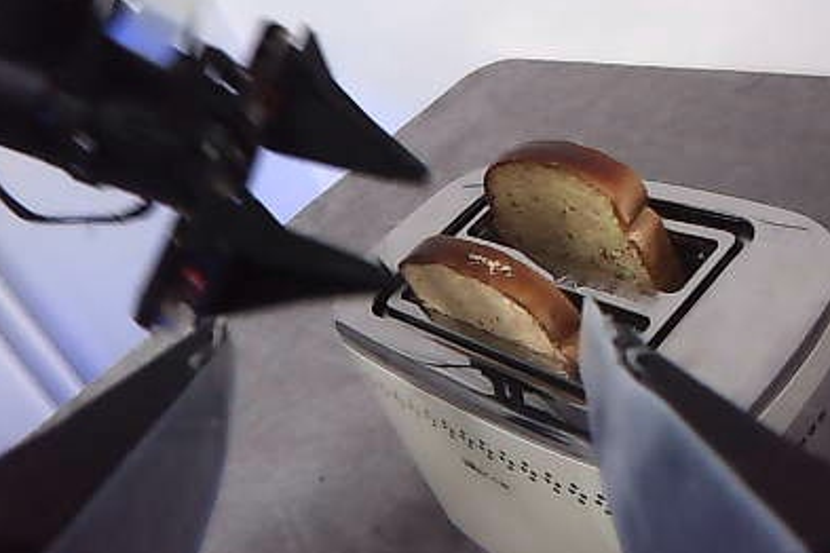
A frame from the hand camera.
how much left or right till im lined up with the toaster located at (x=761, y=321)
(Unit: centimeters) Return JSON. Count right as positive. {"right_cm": 13.9}
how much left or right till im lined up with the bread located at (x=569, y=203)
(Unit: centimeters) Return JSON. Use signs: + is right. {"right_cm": 7.7}
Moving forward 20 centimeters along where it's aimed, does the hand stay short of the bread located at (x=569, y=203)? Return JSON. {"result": true}
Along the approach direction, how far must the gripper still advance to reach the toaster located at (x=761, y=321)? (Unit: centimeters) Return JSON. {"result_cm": 21.5}
